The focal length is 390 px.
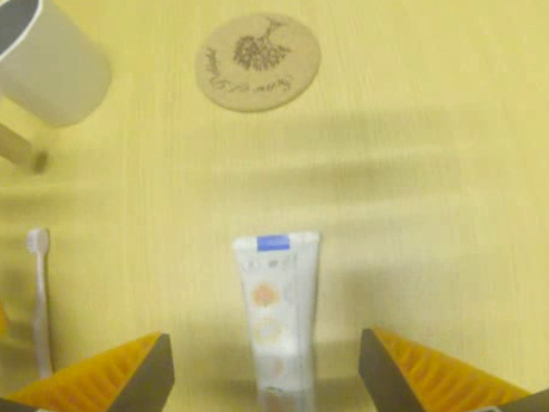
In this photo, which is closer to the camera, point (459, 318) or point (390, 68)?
point (459, 318)

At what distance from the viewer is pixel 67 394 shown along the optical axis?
0.297 feet

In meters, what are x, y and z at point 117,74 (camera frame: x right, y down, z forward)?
(-0.135, -0.124, 0.288)

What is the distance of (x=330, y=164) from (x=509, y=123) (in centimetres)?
13.2

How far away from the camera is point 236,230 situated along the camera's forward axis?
0.783 feet

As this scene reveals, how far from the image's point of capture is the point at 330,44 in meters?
0.260

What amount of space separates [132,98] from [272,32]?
12.6 cm

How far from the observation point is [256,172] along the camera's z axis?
246 mm

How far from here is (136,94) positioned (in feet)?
0.912

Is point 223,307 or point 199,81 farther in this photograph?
point 199,81

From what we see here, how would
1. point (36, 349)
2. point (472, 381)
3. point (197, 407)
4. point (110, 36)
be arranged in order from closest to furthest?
point (472, 381), point (197, 407), point (36, 349), point (110, 36)

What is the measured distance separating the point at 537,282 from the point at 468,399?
155 millimetres

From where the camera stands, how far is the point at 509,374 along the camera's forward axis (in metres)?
0.186

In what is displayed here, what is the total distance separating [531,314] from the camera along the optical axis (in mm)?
193

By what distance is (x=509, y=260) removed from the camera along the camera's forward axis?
20.4 centimetres

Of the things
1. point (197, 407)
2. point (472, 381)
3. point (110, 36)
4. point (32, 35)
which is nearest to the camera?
point (472, 381)

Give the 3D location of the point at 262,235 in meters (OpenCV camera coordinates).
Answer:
(-0.007, 0.021, 0.235)

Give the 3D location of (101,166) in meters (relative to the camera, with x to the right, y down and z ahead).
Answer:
(-0.131, -0.032, 0.268)

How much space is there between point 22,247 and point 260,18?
292 mm

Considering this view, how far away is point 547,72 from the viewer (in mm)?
223

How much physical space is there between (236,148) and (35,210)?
180 millimetres

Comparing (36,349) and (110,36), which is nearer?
(36,349)

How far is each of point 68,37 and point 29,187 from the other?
0.146 meters
